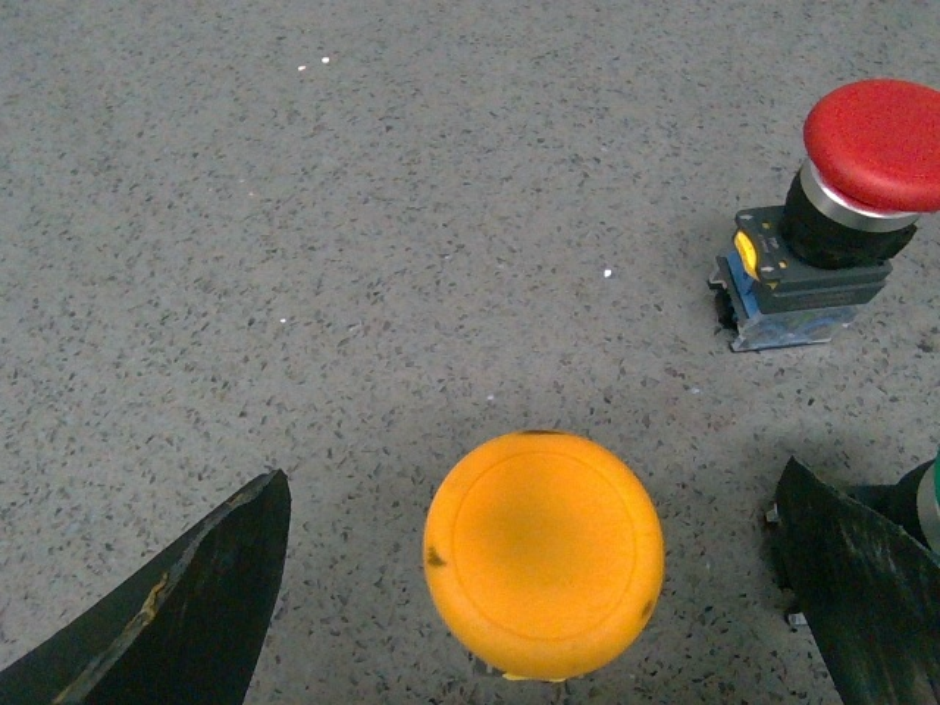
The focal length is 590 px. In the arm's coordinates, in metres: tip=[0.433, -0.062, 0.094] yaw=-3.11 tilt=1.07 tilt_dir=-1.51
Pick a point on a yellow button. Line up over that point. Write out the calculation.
Yellow button: at (542, 554)
Spot straight below the gripper: (528, 467)
Offset right in the picture ≈ 0.001 m
Offset up in the picture ≈ -0.016 m
Picture right, in the arm's axes = (cos(yaw), sin(yaw)) = (cos(-3.11), sin(-3.11)) = (-1.000, -0.032)
Picture up, in the arm's axes = (-sin(yaw), cos(yaw)) = (0.032, -1.000)
Move = offset right × picture right + offset up × picture up = 0.001 × (-1.000, -0.032) + (-0.016) × (0.032, -1.000) = (-0.002, 0.016) m
New position = tip + move = (0.433, -0.062) + (-0.002, 0.016) = (0.431, -0.046) m
Distance to move = √((-0.002)² + 0.016²) = 0.016 m
Already lined up (within 0.02 m)? 0.016 < 0.02, so yes
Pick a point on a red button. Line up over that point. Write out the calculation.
Red button: at (879, 144)
Spot straight below the gripper: (528, 467)
Offset right in the picture ≈ 0.080 m
Offset up in the picture ≈ 0.071 m
Picture right, in the arm's axes = (cos(yaw), sin(yaw)) = (cos(-3.11), sin(-3.11)) = (-1.000, -0.032)
Picture up, in the arm's axes = (-sin(yaw), cos(yaw)) = (0.032, -1.000)
Move = offset right × picture right + offset up × picture up = 0.080 × (-1.000, -0.032) + 0.071 × (0.032, -1.000) = (-0.078, -0.074) m
New position = tip + move = (0.433, -0.062) + (-0.078, -0.074) = (0.355, -0.136) m
Distance to move = √((-0.078)² + (-0.074)²) = 0.108 m
Already lined up (within 0.02 m)? 0.108 ≥ 0.02, so no
